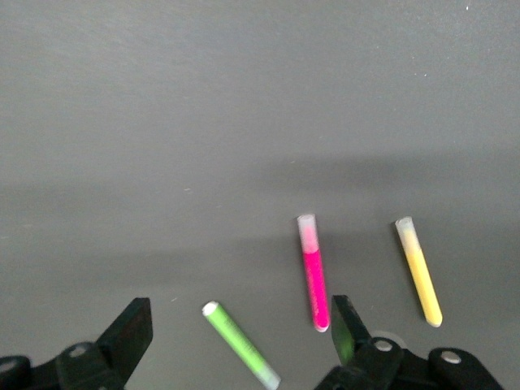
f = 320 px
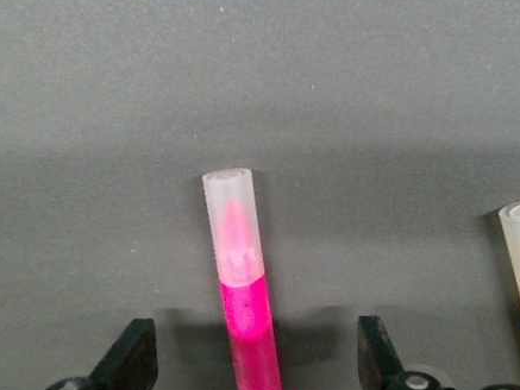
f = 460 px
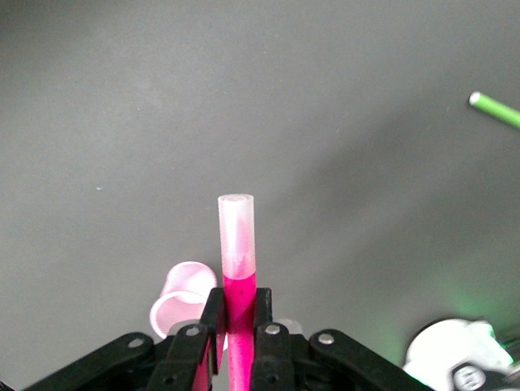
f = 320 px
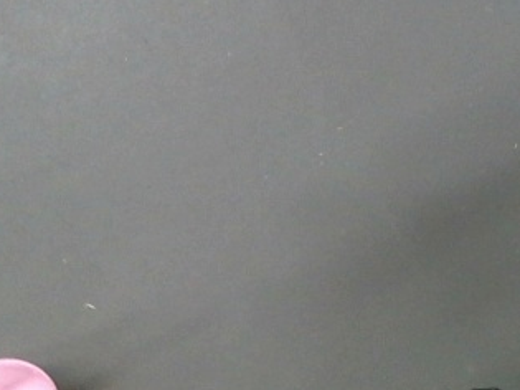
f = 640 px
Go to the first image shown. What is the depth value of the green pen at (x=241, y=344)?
340mm
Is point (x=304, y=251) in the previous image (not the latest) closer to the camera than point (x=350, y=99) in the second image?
no
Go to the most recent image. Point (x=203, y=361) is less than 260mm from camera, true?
no
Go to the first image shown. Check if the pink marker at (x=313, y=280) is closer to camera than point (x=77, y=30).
no
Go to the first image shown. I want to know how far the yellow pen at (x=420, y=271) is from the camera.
319mm
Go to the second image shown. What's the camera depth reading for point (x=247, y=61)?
140mm
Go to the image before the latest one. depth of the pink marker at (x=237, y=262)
144mm
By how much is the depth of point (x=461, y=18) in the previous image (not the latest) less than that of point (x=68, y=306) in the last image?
113mm
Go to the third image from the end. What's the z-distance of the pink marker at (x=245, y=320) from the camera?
151mm
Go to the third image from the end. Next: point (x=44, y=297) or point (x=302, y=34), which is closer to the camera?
point (x=302, y=34)
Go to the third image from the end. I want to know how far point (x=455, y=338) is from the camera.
163mm
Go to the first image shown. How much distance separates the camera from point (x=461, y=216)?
311mm
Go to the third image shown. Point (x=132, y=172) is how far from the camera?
493mm
